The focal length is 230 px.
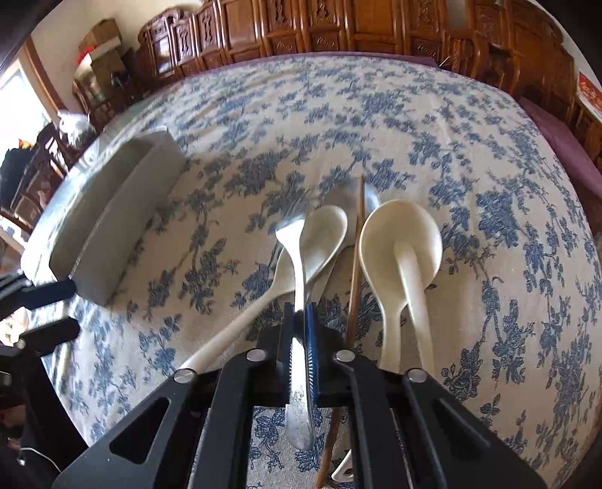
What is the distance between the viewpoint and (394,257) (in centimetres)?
13.2

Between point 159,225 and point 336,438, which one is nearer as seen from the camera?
point 336,438

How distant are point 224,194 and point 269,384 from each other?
0.179m

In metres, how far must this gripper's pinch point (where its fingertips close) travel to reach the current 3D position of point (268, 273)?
0.043

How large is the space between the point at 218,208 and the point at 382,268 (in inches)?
5.82

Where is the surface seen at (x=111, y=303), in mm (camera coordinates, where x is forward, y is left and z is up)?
(169, 185, -49)

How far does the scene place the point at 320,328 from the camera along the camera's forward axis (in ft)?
0.325

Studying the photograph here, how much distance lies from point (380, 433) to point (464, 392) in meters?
0.101

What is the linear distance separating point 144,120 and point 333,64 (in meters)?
0.485

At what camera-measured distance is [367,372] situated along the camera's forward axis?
69mm

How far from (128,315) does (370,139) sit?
287mm

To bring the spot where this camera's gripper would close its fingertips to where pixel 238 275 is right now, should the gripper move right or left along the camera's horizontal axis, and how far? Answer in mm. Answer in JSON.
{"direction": "left", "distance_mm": 44}

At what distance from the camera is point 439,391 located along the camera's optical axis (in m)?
0.055

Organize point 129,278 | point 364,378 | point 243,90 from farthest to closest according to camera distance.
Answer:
point 243,90, point 129,278, point 364,378

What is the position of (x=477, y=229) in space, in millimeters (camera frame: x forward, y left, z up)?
(143, -141, 20)

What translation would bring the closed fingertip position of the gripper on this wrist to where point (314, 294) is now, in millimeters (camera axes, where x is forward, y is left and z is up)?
(13, -8, 11)

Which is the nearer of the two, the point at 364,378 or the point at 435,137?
the point at 364,378

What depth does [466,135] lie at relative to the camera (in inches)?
7.83

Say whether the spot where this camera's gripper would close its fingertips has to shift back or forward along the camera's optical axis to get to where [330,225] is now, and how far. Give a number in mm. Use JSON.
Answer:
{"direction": "forward", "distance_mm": 19}

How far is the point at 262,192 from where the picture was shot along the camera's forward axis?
0.642 feet

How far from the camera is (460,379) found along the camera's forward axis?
0.099 metres

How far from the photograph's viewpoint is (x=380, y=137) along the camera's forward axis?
0.210m

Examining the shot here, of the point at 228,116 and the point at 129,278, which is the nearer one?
the point at 129,278

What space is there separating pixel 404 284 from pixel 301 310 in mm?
62

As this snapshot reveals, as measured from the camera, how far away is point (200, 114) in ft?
1.079

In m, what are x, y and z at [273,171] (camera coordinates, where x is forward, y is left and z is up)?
(0.207, 0.024, 0.077)

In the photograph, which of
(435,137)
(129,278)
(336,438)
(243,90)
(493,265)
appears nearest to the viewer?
(336,438)
